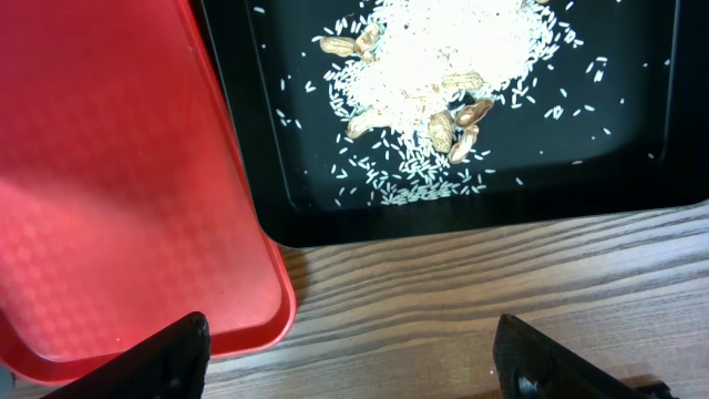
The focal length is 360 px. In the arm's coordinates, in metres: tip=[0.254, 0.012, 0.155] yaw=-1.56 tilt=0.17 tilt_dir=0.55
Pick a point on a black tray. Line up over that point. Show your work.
Black tray: pixel (638, 32)
Spot straight below the gripper: (373, 184)
Offset right in the picture: about 0.151 m
Offset up in the picture: about 0.096 m
Picture right, in the arm's axes = (cos(yaw), sin(yaw)) = (cos(-1.56), sin(-1.56)) = (0.011, -1.000)
Picture up, in the arm's axes = (-sin(yaw), cos(yaw)) = (1.000, 0.011)
Move = offset right * picture right + offset up * picture up = 0.151 * (0.011, -1.000) + 0.096 * (1.000, 0.011) = (0.098, -0.150) m
Target = tip + move = (0.254, 0.012) + (0.098, -0.150) = (0.352, -0.138) m
Length of the move = sqrt(0.098^2 + (-0.150)^2) = 0.179 m
Lined up before moving (within 0.02 m)? 0.179 >= 0.02, so no
